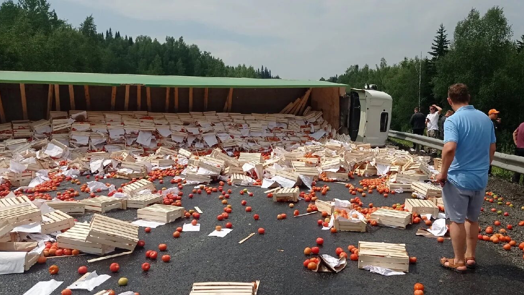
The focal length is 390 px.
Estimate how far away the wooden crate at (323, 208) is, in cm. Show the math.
Opposite edges: (314, 204), (333, 204)
True span: about 33.6 cm
Apparent span = 333 - 314 = 19 px
Depth = focal length * true span / apparent span = 390 * 33.6 / 19 = 689.7 cm
